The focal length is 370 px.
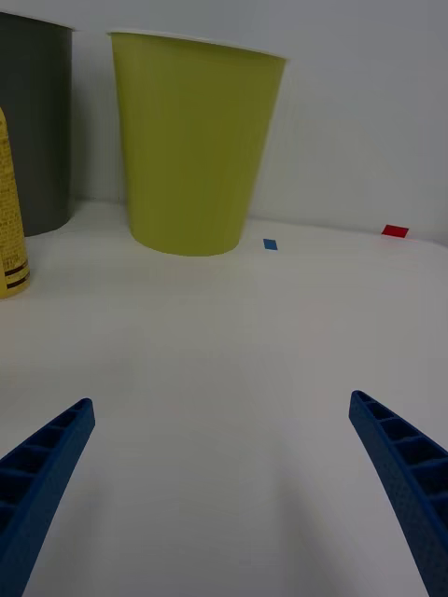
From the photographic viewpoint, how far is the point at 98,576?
0.167m

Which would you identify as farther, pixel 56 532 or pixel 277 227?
pixel 277 227

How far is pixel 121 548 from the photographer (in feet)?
0.585

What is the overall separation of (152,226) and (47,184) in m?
0.138

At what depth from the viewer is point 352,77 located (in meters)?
0.508

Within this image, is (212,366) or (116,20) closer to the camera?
(212,366)

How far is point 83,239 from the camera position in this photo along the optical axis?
46.9 cm

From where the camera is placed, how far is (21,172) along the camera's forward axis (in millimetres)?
411

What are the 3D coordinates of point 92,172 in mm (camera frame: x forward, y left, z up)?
(579, 206, 202)

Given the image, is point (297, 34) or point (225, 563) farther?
point (297, 34)

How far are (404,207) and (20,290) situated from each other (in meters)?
0.591

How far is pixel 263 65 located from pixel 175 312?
257 mm

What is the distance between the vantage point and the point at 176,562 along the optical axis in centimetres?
17.6

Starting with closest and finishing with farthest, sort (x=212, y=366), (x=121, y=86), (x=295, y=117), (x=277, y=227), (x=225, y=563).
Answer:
(x=225, y=563)
(x=212, y=366)
(x=121, y=86)
(x=295, y=117)
(x=277, y=227)

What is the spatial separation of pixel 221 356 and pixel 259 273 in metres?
0.169

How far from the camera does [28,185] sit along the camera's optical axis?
424 mm

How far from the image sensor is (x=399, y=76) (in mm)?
508

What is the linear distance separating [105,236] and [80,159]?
0.170m

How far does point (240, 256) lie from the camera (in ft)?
1.600

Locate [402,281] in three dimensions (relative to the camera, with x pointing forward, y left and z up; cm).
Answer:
(49.0, -24.2, 2.4)

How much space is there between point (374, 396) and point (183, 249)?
278 mm

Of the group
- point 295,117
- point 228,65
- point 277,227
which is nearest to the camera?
point 228,65

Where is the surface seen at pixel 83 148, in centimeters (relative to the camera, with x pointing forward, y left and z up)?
(55.8, 21.4, 23.1)
